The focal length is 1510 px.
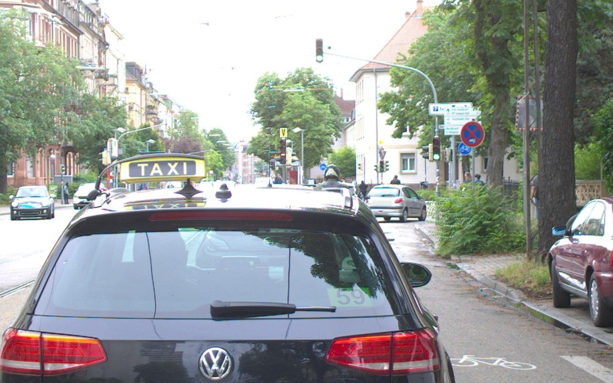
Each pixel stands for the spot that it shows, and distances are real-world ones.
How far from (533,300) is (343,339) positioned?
15.8 meters

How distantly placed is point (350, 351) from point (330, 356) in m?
0.14

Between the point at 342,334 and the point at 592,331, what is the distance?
463 inches

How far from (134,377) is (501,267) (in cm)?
2233

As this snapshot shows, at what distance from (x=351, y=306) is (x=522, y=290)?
16.4 m

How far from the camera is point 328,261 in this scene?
5.14 meters

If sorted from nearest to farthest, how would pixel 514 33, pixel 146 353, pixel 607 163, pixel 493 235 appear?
pixel 146 353 < pixel 514 33 < pixel 493 235 < pixel 607 163

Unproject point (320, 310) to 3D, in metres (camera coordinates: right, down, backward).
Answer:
(0.05, 0.40, -5.09)

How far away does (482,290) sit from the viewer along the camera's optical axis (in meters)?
21.8

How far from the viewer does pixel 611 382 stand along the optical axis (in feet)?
39.1

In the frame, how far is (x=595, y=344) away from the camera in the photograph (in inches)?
586

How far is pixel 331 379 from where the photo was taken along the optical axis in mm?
5062

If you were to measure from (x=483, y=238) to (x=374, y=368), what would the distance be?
26.8 meters

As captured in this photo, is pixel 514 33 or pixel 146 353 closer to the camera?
pixel 146 353

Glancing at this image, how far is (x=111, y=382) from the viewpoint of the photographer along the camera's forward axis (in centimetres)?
503

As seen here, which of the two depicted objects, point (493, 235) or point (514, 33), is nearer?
point (514, 33)

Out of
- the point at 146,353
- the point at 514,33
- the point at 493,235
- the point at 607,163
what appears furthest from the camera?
the point at 607,163

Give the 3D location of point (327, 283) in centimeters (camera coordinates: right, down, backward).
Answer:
(7, 31, -513)

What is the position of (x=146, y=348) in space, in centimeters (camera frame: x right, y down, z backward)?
(-53, 52, -502)

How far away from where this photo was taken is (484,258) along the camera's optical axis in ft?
101

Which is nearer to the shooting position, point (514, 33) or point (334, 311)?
point (334, 311)

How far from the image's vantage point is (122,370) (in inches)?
196

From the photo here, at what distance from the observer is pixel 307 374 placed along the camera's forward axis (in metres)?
5.02
